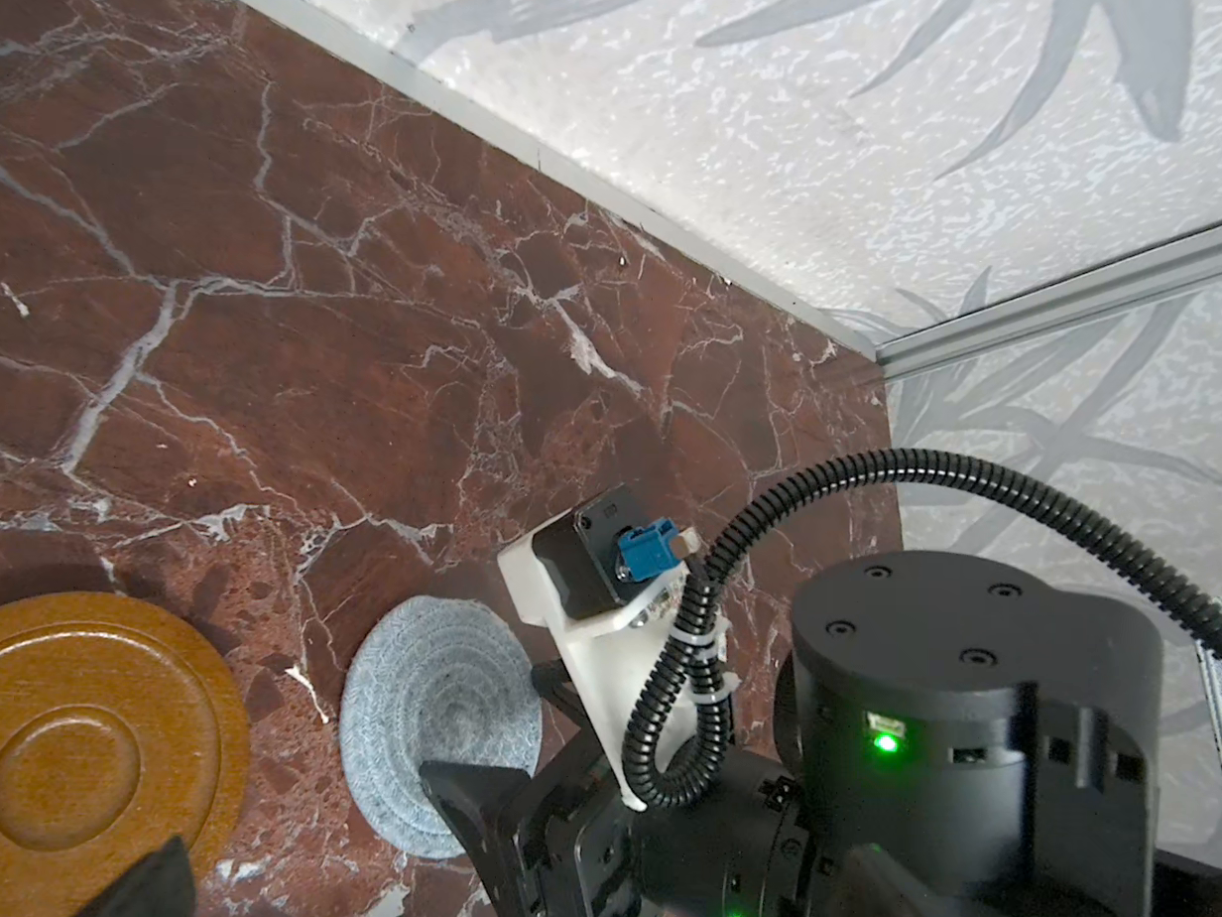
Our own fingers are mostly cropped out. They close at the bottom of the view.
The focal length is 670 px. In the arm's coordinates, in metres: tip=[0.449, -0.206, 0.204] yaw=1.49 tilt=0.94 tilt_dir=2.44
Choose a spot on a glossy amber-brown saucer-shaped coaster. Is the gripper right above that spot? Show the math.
Glossy amber-brown saucer-shaped coaster: at (56, 738)
Where the gripper would land: (174, 777)
Offset right in the picture: about -0.035 m
Offset up in the picture: about 0.013 m
Picture right, in the arm's axes = (cos(yaw), sin(yaw)) = (cos(1.49), sin(1.49)) = (0.081, 0.997)
Picture up, in the arm's axes = (-sin(yaw), cos(yaw)) = (-0.997, 0.081)
Move = offset right * picture right + offset up * picture up = -0.035 * (0.081, 0.997) + 0.013 * (-0.997, 0.081) = (-0.016, -0.034) m
Goal = tip + move = (0.449, -0.206) + (-0.016, -0.034) = (0.433, -0.240) m
Distance to move = sqrt((-0.016)^2 + (-0.034)^2) = 0.038 m
Lined up (within 0.02 m)? 0.038 >= 0.02, so no
